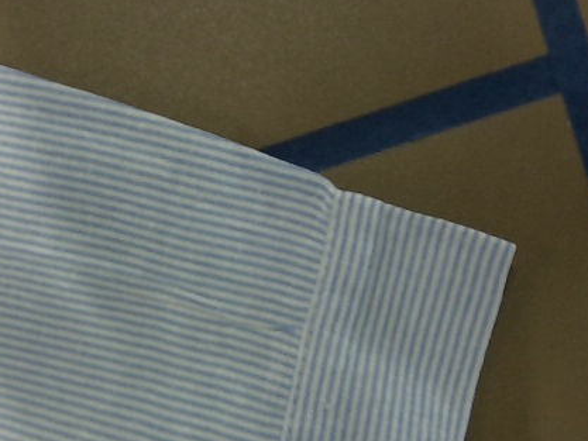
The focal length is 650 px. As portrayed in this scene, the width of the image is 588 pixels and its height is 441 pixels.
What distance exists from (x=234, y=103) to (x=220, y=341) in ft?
0.197

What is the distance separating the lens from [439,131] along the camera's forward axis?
0.533 feet

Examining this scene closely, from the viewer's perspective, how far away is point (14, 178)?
0.540ft

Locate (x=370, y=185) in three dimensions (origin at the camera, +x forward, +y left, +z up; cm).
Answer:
(16.3, -1.9, 0.9)

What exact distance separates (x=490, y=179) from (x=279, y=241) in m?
0.054

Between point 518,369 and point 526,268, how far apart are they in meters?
0.025

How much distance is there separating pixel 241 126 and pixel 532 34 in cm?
7.5

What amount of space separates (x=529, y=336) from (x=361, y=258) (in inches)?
1.79

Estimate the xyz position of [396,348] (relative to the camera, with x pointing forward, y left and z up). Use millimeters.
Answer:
(163, -26, -32)

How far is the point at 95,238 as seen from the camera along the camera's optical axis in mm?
165

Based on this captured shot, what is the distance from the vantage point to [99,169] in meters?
0.164

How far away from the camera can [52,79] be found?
165mm

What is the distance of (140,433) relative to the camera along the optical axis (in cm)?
16.4

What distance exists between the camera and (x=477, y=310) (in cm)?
16.2

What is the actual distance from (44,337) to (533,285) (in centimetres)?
12.4

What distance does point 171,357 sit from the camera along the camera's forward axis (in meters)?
0.164

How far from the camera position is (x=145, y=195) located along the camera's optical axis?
0.164 meters

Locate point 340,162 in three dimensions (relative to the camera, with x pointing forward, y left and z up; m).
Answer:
(0.163, -0.012, 0.014)
